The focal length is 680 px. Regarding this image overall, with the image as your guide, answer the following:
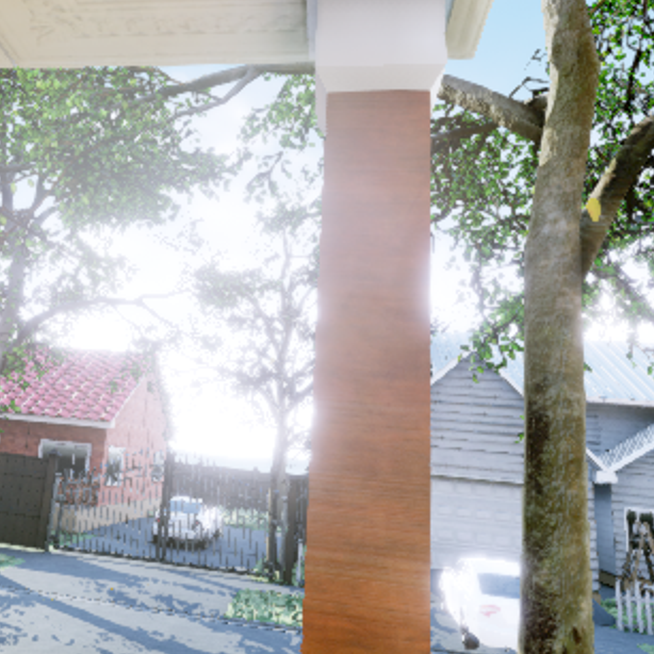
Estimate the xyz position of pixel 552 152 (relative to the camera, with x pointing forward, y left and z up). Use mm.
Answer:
(6460, -1949, 1602)

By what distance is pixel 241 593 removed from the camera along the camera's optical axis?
52.0ft

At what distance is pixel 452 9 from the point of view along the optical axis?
1253mm

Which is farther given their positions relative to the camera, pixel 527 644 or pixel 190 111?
pixel 190 111

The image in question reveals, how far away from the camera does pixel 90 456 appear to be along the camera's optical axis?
953 inches

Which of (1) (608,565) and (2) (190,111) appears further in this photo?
(1) (608,565)

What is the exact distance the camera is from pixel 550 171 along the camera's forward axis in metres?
6.41

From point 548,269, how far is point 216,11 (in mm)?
5356

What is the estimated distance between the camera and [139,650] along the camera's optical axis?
36.0 ft

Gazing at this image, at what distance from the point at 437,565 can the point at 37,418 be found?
14.1 metres

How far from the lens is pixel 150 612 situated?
13788 millimetres

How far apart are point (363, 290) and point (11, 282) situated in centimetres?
1867

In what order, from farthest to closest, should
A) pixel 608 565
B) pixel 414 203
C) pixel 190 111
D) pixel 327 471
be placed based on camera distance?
pixel 608 565
pixel 190 111
pixel 414 203
pixel 327 471

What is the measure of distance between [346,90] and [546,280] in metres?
5.37

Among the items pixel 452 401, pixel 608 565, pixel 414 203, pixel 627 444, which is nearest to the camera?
pixel 414 203

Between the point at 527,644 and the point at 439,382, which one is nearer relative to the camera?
the point at 527,644

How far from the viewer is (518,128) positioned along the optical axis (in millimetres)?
6976

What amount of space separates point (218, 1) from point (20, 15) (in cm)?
41

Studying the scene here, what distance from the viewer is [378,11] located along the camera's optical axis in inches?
43.9

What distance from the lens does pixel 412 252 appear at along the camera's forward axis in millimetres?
1057

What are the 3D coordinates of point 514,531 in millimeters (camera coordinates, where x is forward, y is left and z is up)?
(20470, -4778, -5361)

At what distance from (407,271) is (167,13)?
2.29 ft

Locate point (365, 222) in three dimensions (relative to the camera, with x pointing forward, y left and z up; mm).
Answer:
(1066, -51, 165)
